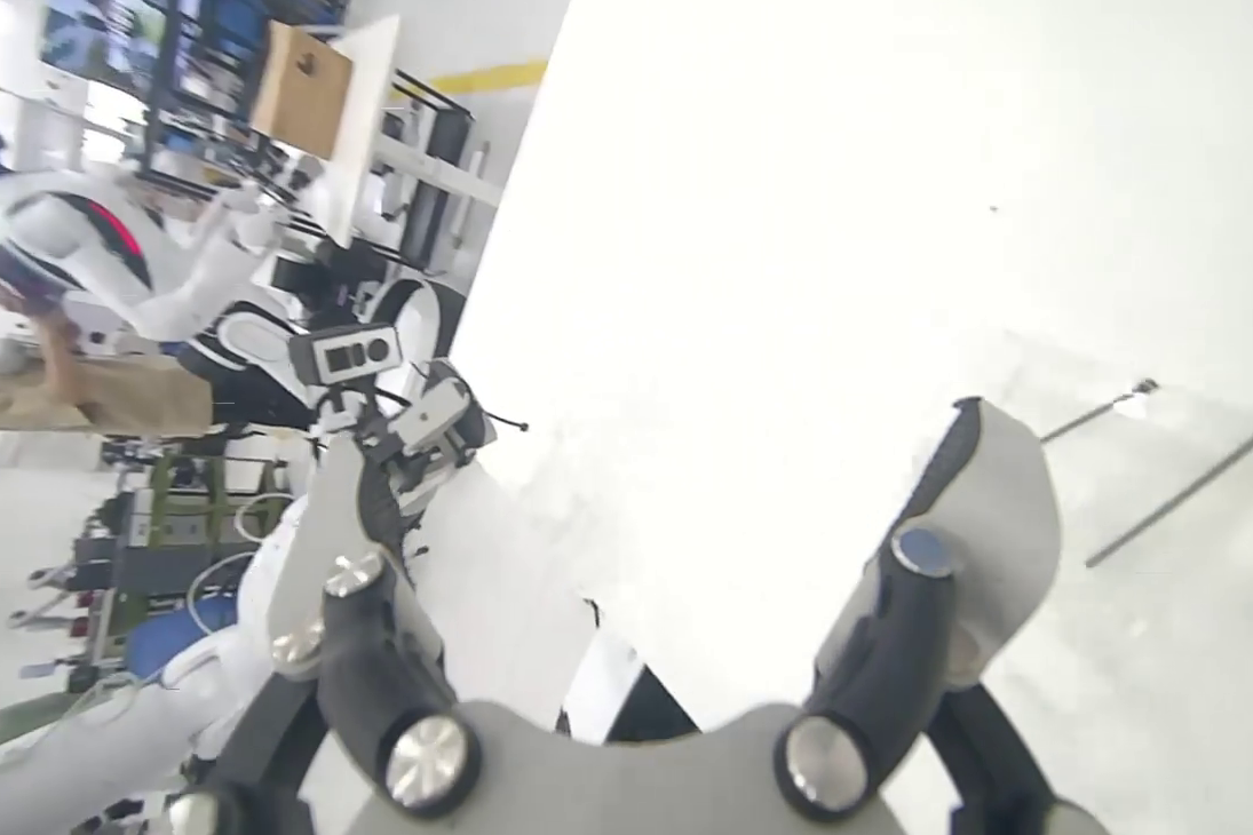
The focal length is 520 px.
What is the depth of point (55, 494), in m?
3.32
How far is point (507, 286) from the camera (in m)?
0.62
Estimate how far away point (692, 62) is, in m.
0.44
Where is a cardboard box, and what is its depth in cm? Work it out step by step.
Location: (303, 82)
Opposite edges: (287, 143), (314, 37)
Apparent size = √((314 - 287)² + (143 - 37)²) = 109 px
Physical size ≈ 28.8 cm
Depth = focal length · physical size / apparent size = 520 · 28.8 / 109 = 137.4 cm
